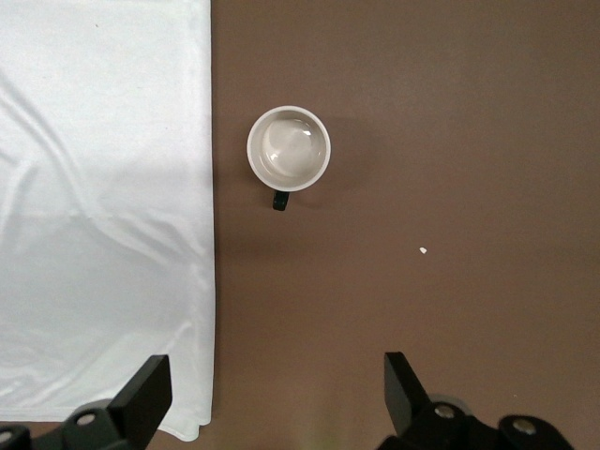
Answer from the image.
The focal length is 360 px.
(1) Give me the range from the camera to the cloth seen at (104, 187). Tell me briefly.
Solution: Depth: 0.515 metres.
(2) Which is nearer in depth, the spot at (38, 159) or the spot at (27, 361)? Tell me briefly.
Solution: The spot at (38, 159), it seems.
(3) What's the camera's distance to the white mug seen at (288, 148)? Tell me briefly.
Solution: It's roughly 0.494 metres from the lens.
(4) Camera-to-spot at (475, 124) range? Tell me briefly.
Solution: It's 0.476 metres away.
